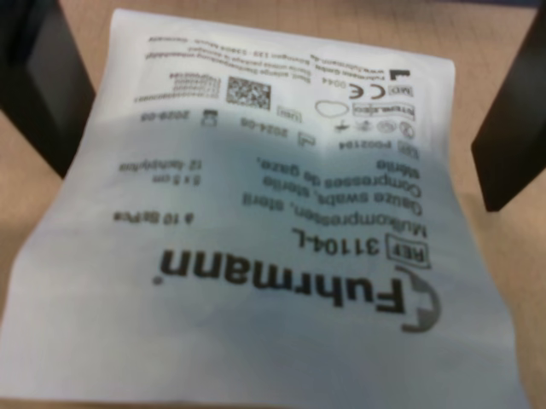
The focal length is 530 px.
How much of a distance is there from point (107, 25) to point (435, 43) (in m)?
0.10

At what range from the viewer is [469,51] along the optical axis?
0.544ft

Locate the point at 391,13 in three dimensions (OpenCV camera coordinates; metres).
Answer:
(0.038, -0.062, 0.174)

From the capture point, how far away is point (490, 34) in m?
0.17

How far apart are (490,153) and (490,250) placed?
22mm

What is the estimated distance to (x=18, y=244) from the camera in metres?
0.11

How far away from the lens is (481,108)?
5.89 inches

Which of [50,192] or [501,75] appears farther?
[501,75]

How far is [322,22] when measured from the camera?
167 millimetres

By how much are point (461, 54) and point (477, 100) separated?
2.1cm

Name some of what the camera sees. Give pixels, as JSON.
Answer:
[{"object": "cotton packet", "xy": [281, 247]}]

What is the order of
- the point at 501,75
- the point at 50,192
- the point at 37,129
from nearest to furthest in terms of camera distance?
the point at 37,129
the point at 50,192
the point at 501,75

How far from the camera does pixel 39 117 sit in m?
0.09

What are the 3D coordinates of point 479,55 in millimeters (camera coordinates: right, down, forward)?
(63, -46, 165)

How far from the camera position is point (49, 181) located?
0.12m

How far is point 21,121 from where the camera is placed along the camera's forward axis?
3.65 inches

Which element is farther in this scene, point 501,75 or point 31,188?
point 501,75
